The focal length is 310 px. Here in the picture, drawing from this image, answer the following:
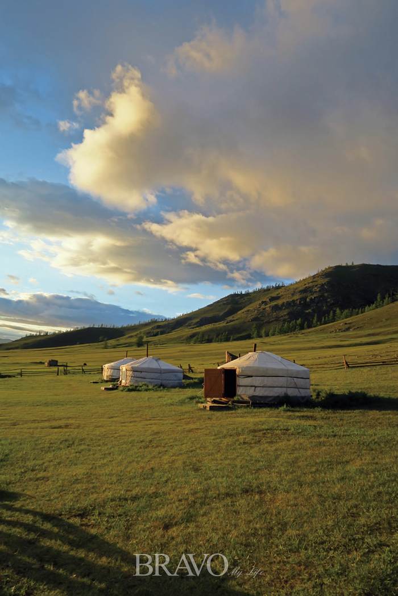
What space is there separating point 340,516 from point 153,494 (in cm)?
328

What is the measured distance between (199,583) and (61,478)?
4.26 meters

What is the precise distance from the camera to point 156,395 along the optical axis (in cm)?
2103

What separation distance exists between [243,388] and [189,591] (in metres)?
13.8

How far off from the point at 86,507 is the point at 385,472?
6.09 m

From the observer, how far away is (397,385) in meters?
19.2

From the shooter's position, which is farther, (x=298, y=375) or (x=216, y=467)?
(x=298, y=375)

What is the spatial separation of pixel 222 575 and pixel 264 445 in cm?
553

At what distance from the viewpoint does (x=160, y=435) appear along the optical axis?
1038cm

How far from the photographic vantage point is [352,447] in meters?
8.65

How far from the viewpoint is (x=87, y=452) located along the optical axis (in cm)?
861

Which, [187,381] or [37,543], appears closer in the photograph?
[37,543]

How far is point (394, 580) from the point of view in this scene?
372 cm

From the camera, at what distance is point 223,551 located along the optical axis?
4266mm

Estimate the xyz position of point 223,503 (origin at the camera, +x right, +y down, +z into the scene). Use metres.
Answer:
(0.43, 3.65, 5.55)

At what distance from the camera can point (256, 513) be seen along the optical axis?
5176 mm

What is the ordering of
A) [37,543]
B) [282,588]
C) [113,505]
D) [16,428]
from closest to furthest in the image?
1. [282,588]
2. [37,543]
3. [113,505]
4. [16,428]

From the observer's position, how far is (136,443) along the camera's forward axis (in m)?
9.47

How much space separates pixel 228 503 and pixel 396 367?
81.4ft

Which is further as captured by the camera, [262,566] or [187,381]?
[187,381]

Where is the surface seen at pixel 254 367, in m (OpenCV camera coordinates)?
(3.01, 3.80, 17.00)

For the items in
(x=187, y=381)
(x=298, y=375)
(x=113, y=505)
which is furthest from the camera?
(x=187, y=381)

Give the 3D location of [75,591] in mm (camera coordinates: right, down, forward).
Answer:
(-1415, 3378, 3600)
